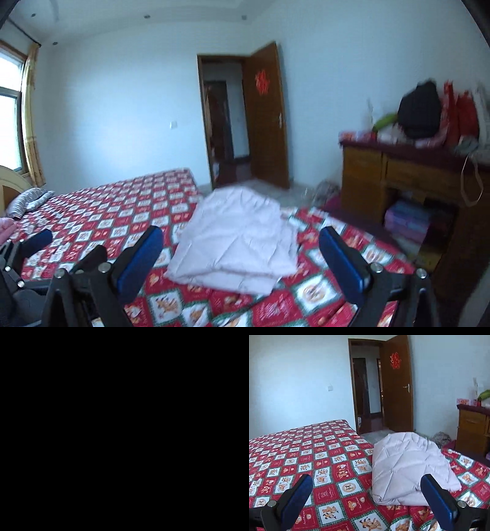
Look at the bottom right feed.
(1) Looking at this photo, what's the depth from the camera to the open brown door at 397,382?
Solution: I'd say 95.2 in.
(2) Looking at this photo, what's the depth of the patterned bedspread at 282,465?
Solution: I'd say 24.4 in.
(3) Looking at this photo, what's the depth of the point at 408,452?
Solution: I'd say 14.7 in.
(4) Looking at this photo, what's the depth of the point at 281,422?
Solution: I'd say 79.1 in.
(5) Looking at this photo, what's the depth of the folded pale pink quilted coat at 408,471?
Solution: I'd say 12.0 in.
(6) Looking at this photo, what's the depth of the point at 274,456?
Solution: I'd say 28.1 in.
